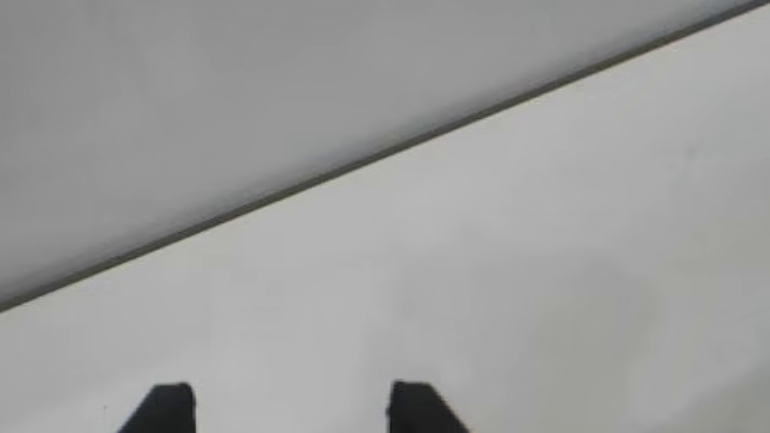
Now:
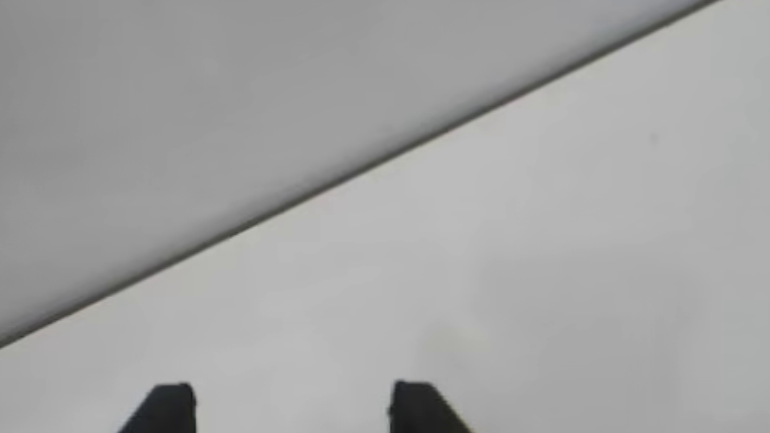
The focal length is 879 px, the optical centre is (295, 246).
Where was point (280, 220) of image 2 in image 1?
[265, 211]
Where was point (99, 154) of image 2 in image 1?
[62, 118]
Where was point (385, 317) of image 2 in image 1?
[381, 331]
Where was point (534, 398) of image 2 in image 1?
out of view
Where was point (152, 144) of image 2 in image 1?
[126, 111]
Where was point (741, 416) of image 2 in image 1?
out of view
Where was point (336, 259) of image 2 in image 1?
[328, 260]
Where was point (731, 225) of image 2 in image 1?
[769, 252]
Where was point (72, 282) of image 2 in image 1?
[19, 266]
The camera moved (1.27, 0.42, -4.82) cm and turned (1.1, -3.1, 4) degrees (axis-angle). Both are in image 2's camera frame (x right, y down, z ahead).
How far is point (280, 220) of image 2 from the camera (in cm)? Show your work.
Same point in image 1: (265, 211)
Lens distortion: small
With the camera's turn undone = (265, 211) rotated by (-1.1, 3.1, -4) degrees = (311, 228)
Parallax in x = 311 - 280 = 31 px
Pixels from centre = 311 - 295 = 16 px
Depth = (focal length * move right - pixels from centre * move ahead) / parallax = (879 * 1.27 - 16 * (-4.82)) / 31 = (1116.33 - (-77.12)) / 31 = 1193.45 / 31 = 38.5 cm
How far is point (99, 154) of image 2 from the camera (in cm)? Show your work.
Same point in image 1: (62, 118)
Lens distortion: small
With the camera's turn undone = (62, 118) rotated by (-1.1, 3.1, -4) degrees = (105, 151)
Parallax in x = 105 - 99 = 6 px, too small to triangulate
Estimated depth ~ 31.0 cm
